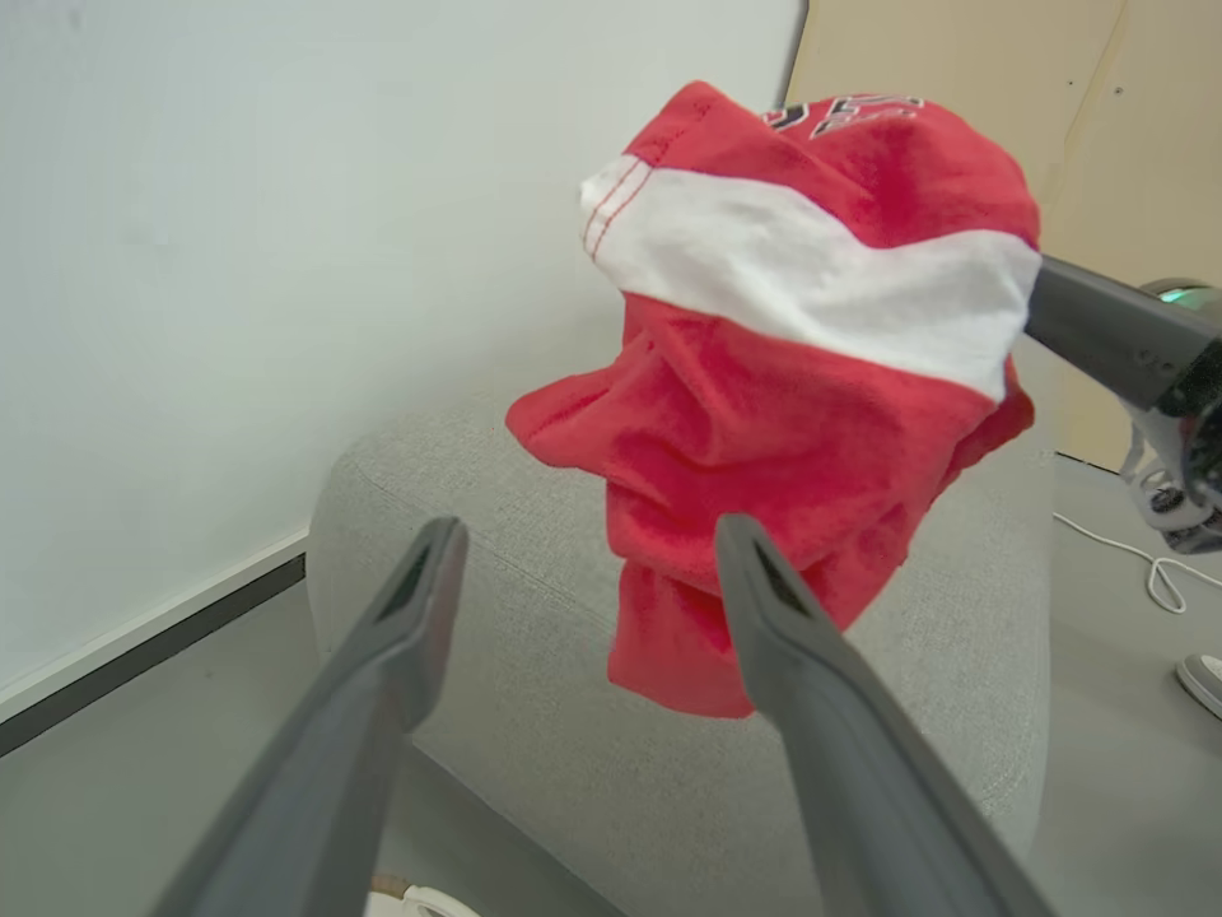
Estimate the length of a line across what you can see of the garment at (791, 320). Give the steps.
True span ≈ 14.3 cm
Opposite edges: (607, 527), (966, 126)
Span in the image = √((966 − 607)² + (527 − 126)²) = 538 px
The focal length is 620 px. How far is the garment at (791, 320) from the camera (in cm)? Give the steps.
Distance = focal length × true span ÷ span in the image = 620 × 14.3 ÷ 538 = 16.5 cm
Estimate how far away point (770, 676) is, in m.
0.083
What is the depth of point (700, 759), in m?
0.360
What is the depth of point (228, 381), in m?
0.629
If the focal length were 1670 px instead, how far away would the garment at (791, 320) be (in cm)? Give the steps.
Distance = focal length × true span ÷ span in the image = 1670 × 14.3 ÷ 538 = 44.4 cm
